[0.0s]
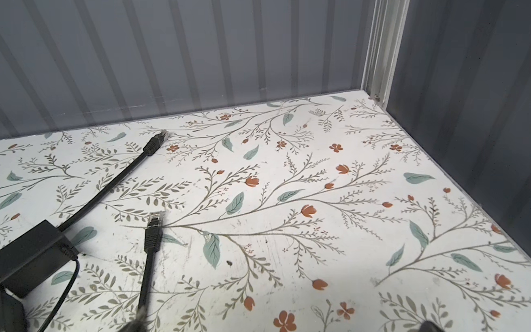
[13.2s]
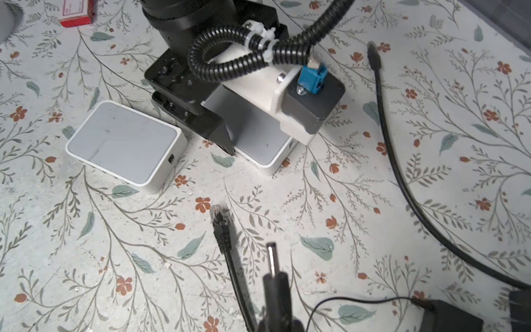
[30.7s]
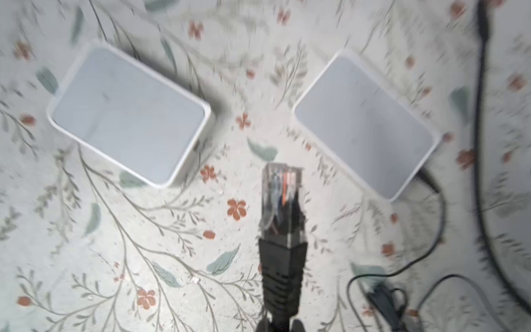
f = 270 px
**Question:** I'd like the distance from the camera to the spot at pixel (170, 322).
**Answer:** 8.5 in

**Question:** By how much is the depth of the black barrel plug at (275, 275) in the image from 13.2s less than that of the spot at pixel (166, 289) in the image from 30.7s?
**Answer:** 5.3 in

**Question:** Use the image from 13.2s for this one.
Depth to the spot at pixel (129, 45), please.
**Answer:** 15.1 in

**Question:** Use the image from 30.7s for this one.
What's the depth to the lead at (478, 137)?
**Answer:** 8.6 in

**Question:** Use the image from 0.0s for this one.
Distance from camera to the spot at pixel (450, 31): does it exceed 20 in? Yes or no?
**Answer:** No

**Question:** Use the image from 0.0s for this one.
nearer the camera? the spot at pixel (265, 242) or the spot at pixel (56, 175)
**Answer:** The spot at pixel (265, 242)

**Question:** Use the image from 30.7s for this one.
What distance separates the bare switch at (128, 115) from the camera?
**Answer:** 8.3 in

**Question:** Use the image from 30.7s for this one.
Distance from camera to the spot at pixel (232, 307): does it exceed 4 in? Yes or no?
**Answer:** Yes

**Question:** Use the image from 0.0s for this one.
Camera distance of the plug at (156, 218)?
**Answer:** 10.9 in

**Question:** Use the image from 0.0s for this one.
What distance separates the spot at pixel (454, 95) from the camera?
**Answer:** 12.8 in

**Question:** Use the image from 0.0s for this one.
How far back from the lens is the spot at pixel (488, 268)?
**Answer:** 8.2 in

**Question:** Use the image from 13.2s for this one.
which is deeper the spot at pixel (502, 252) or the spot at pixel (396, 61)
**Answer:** The spot at pixel (396, 61)

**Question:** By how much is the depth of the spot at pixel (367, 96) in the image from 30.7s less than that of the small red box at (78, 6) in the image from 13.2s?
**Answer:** 7.6 in

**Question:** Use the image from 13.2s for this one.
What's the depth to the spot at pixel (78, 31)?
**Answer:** 15.9 in

